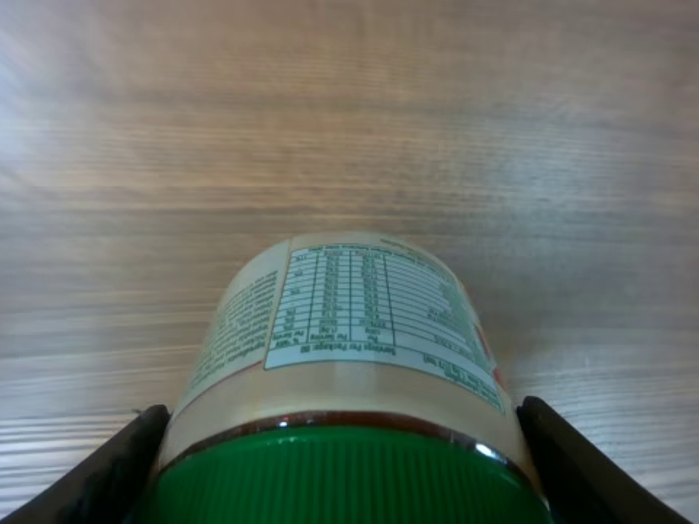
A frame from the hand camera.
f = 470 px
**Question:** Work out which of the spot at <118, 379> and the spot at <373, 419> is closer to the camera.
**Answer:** spot at <373, 419>

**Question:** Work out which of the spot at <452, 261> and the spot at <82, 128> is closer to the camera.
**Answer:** spot at <82, 128>

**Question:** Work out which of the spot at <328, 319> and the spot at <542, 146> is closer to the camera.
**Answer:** spot at <328, 319>

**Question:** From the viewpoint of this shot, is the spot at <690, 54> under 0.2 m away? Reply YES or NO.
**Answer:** NO

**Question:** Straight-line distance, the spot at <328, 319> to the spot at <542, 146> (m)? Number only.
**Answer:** 0.255

